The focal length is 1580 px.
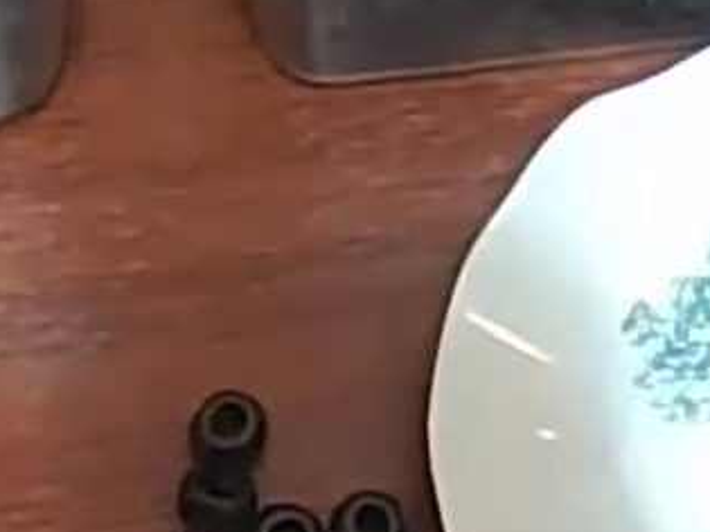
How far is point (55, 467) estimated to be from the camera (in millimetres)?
328

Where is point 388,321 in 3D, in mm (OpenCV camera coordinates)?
(7, 12, 352)

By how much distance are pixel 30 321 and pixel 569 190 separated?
0.389 ft

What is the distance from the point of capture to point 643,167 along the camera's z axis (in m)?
0.34

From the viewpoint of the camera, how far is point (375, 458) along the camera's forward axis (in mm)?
334

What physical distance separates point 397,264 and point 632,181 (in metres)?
0.06

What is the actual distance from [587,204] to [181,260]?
0.293 ft

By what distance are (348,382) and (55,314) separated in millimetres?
65

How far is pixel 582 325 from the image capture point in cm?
33.0

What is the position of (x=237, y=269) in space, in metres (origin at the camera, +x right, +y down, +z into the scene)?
(-0.026, 0.001, 0.351)

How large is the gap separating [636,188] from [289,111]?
81 mm

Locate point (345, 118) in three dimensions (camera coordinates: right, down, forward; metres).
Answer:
(-0.002, -0.034, 0.367)

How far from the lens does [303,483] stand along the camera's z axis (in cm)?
32.7

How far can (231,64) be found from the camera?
1.199 ft

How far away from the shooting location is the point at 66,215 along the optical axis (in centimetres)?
35.1

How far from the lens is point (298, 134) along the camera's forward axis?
363 mm

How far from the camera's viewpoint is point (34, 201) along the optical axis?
0.35 meters

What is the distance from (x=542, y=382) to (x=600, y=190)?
4.4cm
